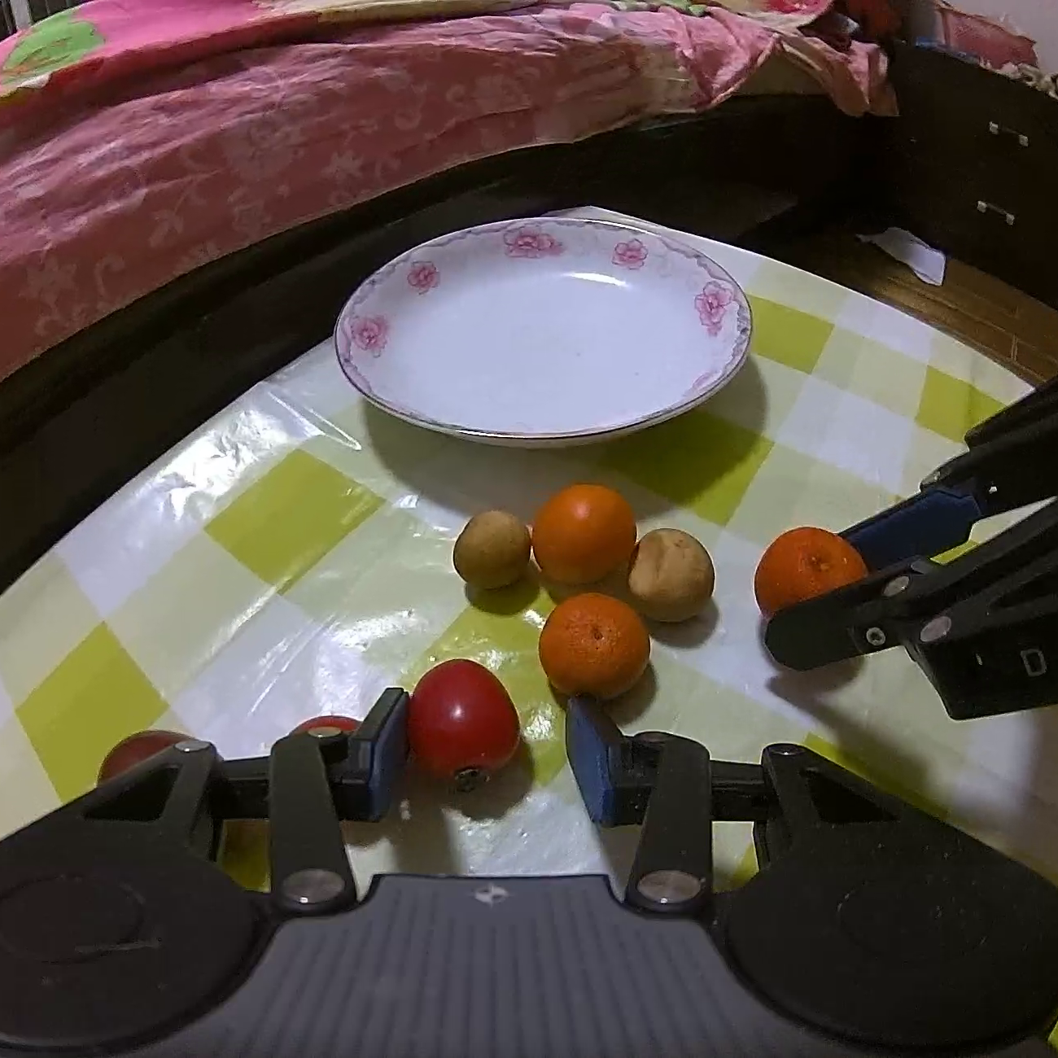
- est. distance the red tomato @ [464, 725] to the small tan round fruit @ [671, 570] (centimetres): 7.6
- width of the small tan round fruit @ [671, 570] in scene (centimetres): 2.6
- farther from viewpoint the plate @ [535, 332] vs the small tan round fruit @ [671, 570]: plate
